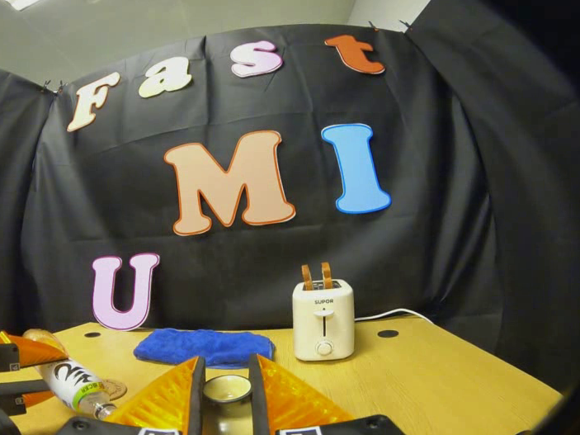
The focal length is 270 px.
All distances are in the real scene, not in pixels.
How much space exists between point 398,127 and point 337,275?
60.5 centimetres

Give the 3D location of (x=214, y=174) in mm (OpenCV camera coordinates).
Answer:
(-233, -159, 804)

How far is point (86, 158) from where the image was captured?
84.9 cm

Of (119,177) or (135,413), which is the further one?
(119,177)

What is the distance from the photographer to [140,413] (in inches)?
2.39

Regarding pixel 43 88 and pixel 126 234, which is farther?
pixel 43 88

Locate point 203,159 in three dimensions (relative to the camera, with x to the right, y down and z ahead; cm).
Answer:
(-27.6, -22.2, 81.5)

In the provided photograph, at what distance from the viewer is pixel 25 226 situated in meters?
0.76

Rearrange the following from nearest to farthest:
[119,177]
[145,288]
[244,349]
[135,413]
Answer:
[135,413], [244,349], [145,288], [119,177]

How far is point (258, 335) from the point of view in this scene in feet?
1.88

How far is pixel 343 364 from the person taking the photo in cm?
45.4

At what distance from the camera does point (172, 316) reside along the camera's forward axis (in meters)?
0.76

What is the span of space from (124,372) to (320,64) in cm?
129.1

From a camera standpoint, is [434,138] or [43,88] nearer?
[434,138]

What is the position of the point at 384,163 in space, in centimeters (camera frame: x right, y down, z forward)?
(30.7, -19.6, 79.6)

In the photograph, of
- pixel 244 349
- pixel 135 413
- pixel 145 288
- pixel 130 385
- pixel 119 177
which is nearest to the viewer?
pixel 135 413

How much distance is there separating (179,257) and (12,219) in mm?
900

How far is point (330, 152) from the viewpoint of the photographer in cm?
81.6

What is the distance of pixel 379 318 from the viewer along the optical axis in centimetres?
74.2

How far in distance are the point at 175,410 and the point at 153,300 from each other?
0.84 meters

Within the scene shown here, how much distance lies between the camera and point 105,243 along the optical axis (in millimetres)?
788

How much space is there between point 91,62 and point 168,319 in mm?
1815

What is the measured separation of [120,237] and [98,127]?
0.61m
